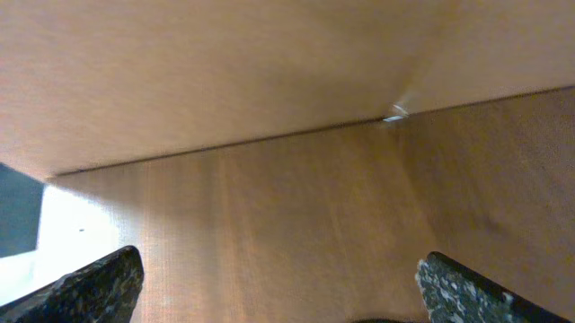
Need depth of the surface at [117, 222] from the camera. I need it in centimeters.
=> 30.1 centimeters, roughly.
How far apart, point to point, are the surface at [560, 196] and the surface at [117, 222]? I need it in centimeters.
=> Estimated: 49.6 centimeters.
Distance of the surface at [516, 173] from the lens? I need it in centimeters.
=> About 34.8 centimeters from the camera.
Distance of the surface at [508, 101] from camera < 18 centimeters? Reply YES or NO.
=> NO
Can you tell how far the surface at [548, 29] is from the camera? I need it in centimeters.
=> It's 26.9 centimeters away.
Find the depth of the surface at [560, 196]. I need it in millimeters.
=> It's about 336 millimeters away.
